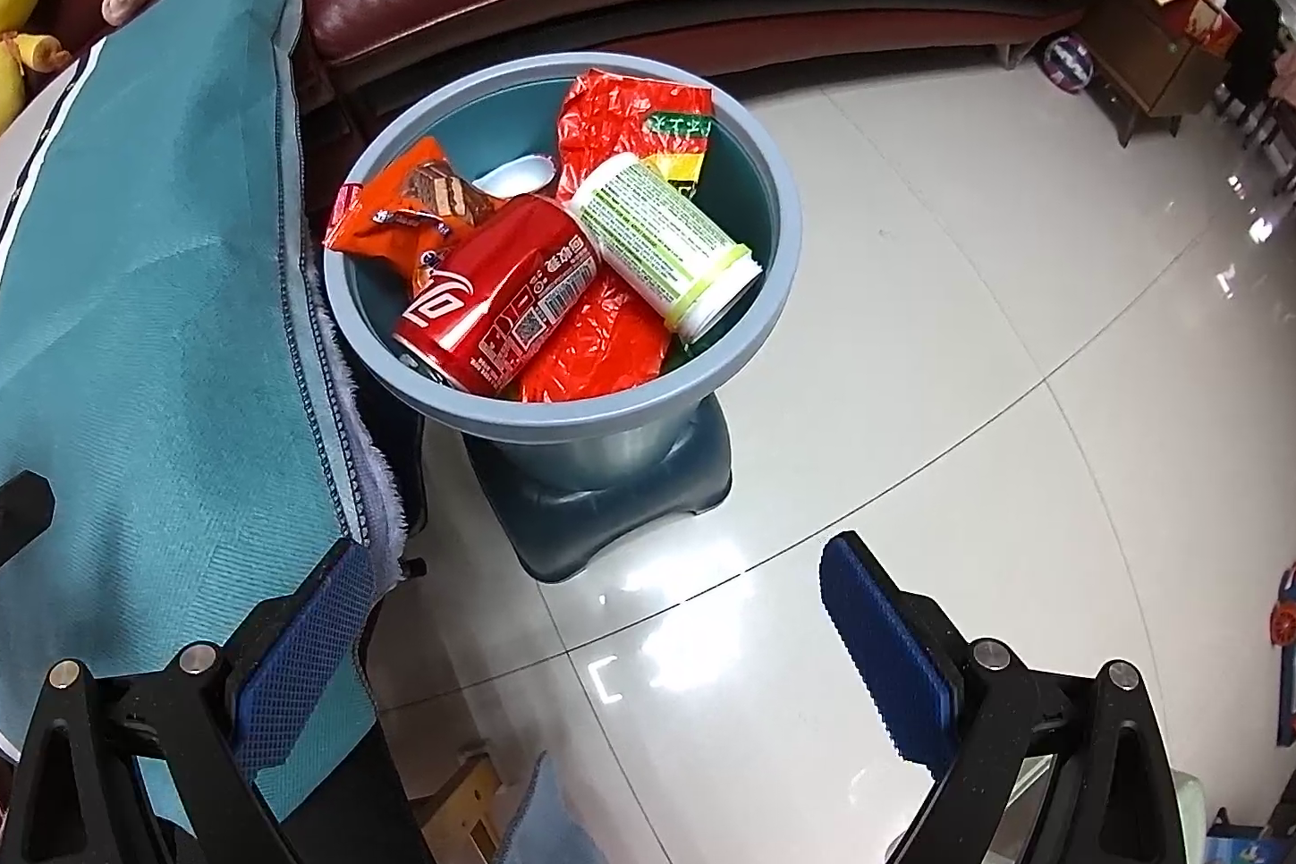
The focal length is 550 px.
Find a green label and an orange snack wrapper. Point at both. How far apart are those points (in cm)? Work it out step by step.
Green label: at (660, 242), depth: about 24.2 cm
Orange snack wrapper: at (392, 207), depth: about 24.2 cm
Offset in the image plane: about 12.9 cm
Depth offset = 24.2 - 24.2 = 0.0 cm
Straight-line distance = sqrt(offset in the image plane^2 + depth offset^2) = sqrt(12.9^2 + 0.0^2) = 12.9 cm
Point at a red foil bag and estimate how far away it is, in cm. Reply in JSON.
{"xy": [615, 117], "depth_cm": 28.0}
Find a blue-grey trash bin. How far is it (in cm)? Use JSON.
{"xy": [785, 207], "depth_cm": 24.3}
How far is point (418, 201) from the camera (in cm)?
24.5
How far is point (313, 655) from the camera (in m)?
0.077
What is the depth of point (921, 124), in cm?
85.1
